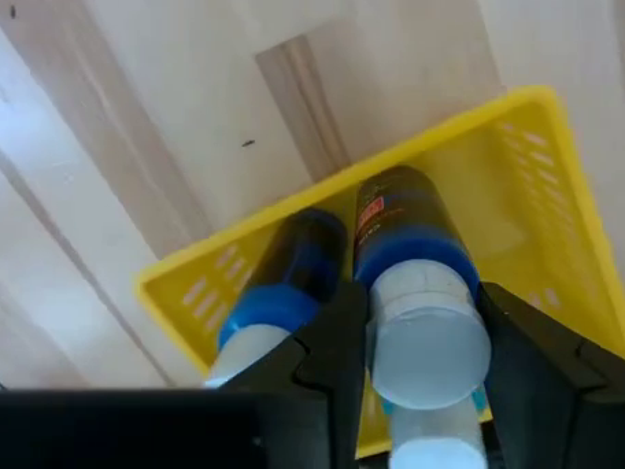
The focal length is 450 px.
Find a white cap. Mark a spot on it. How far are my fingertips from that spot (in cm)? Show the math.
Where the fingertips would meet: at (424, 299), depth ≈ 10.9 cm
White cap: at (431, 354), depth ≈ 9.0 cm
Ahead = object depth − fingertip depth = 9.0 − 10.9 = -1.9 cm
Right of the fingertips ≈ 0.0 cm
Down from the fingertips ≈ 0.8 cm
Distance = √(ahead² + right² + down²) = √((-1.9)² + 0.0² + 0.8²) = 2.1 cm
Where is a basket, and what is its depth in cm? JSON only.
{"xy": [498, 159], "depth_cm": 18.7}
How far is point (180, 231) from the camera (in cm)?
21.2
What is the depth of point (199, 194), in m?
0.203
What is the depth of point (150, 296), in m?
0.157
